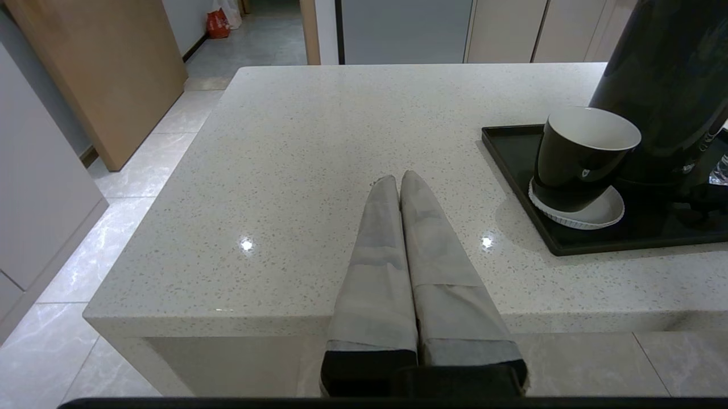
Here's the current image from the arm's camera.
The black cup has a width of 8.6 cm.
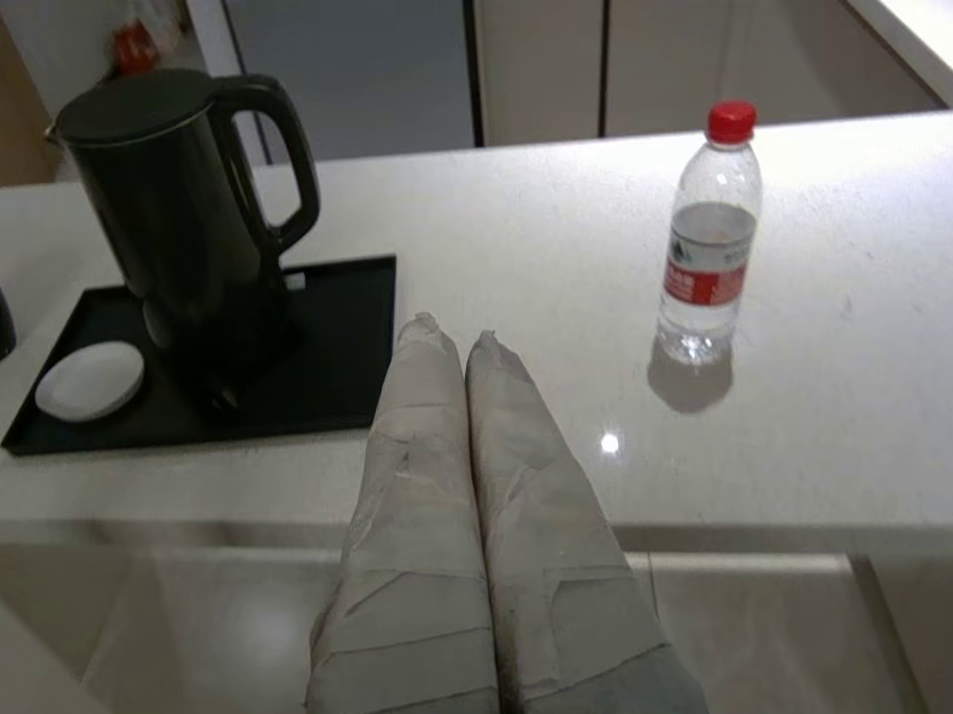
The bottle has a width of 6.0 cm.
